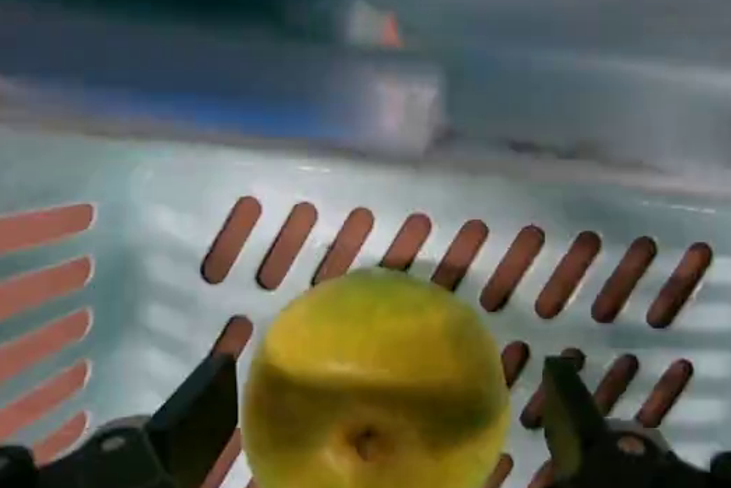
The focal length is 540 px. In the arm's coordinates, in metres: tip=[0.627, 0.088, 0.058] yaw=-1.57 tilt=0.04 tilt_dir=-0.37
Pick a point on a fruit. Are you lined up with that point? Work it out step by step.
Fruit: pixel (378, 408)
Where the gripper would land: (393, 365)
Gap right in the image ~ -0.003 m
Gap up in the image ~ -0.005 m
Image right, in the arm's axes = (cos(yaw), sin(yaw)) = (cos(-1.57), sin(-1.57)) = (0.001, -1.000)
Image up, in the arm's axes = (-sin(yaw), cos(yaw)) = (1.000, 0.001)
Move = gap right * image right + gap up * image up = -0.003 * (0.001, -1.000) + (-0.005) * (1.000, 0.001) = (-0.005, 0.003) m
New position = tip + move = (0.627, 0.088) + (-0.005, 0.003) = (0.622, 0.091) m
Length of the move = sqrt((-0.005)**2 + 0.003**2) = 0.006 m
Lined up (within 0.02 m)? 0.006 < 0.02, so yes
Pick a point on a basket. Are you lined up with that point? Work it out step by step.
Basket: pixel (709, 311)
Where the gripper would land: (393, 365)
Gap right in the image ~ 0.120 m
Gap up in the image ~ -0.002 m
Image right, in the arm's axes = (cos(yaw), sin(yaw)) = (cos(-1.57), sin(-1.57)) = (0.001, -1.000)
Image up, in the arm's axes = (-sin(yaw), cos(yaw)) = (1.000, 0.001)
Move = gap right * image right + gap up * image up = 0.120 * (0.001, -1.000) + (-0.002) * (1.000, 0.001) = (-0.002, -0.120) m
New position = tip + move = (0.627, 0.088) + (-0.002, -0.120) = (0.625, -0.032) m
Length of the move = sqrt((-0.002)**2 + (-0.120)**2) = 0.120 m
Lined up (within 0.02 m)? 0.120 >= 0.02, so no
